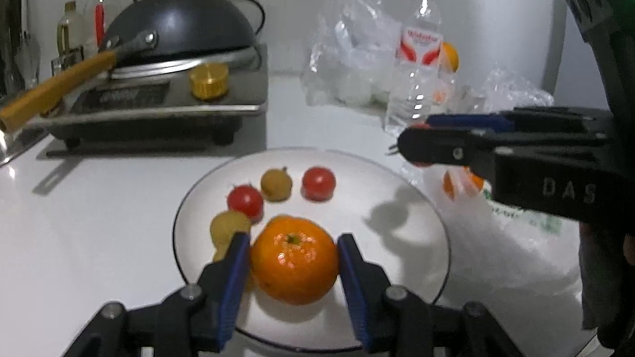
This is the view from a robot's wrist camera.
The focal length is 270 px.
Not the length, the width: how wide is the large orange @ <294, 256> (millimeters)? Maybe 38 mm.
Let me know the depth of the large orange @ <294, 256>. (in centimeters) Around 10.4 cm.
